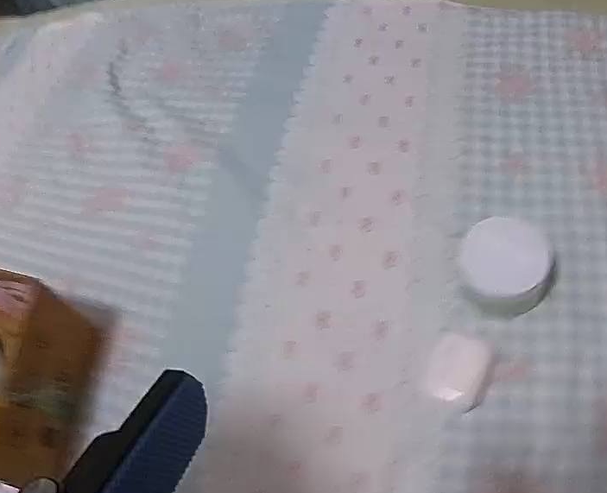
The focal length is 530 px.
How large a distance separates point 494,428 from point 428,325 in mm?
91

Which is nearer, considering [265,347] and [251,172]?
[265,347]

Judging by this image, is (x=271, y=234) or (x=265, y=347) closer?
(x=265, y=347)

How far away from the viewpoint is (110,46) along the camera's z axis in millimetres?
686

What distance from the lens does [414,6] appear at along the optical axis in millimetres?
560

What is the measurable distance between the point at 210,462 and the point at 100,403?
0.379 ft

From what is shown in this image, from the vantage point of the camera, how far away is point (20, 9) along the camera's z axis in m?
1.14

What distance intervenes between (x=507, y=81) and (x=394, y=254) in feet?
0.72

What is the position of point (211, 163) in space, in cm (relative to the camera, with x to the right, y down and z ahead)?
(-9.2, -7.9, 51.2)

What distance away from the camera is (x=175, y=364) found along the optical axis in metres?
0.41

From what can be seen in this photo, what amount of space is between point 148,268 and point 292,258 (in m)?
0.14

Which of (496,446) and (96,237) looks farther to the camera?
(96,237)

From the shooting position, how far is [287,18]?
0.61 m

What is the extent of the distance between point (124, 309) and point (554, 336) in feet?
1.17

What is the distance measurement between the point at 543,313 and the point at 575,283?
0.04 metres

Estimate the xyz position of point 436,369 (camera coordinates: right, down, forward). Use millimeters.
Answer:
(87, 84, 343)

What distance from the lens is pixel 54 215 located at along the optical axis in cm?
54.1

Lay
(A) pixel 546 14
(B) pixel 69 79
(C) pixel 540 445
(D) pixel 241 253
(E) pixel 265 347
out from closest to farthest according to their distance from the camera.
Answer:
(C) pixel 540 445
(E) pixel 265 347
(D) pixel 241 253
(A) pixel 546 14
(B) pixel 69 79

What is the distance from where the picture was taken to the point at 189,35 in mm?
643

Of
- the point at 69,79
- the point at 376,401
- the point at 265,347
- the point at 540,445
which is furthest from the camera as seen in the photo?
the point at 69,79

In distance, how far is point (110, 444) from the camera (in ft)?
0.28

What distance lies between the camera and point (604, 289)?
1.132ft

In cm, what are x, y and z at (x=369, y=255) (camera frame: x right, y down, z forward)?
(5.2, 0.7, 41.8)
